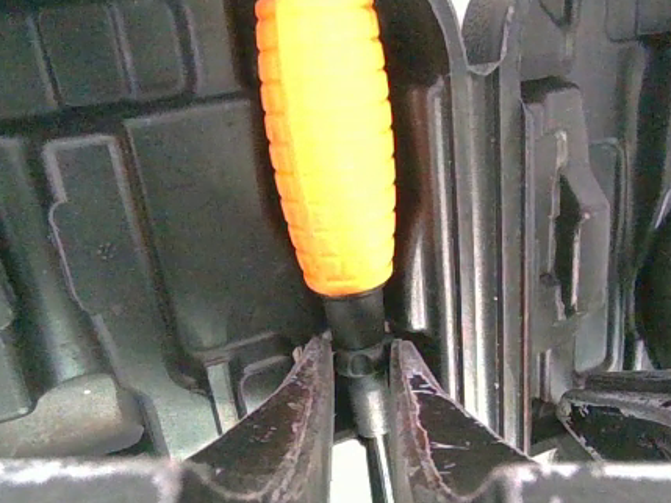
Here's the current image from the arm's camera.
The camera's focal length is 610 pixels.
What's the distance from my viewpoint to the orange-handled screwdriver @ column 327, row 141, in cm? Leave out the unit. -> 12.6
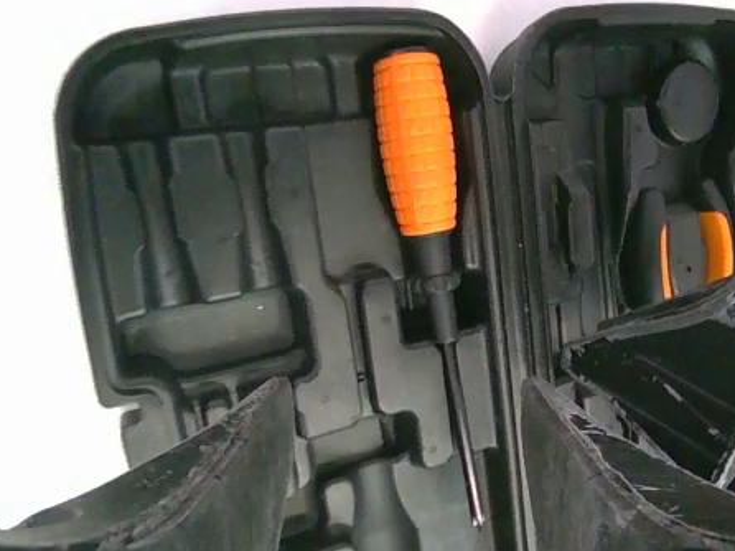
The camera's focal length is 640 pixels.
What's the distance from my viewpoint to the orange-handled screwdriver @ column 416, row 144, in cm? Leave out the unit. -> 23.2
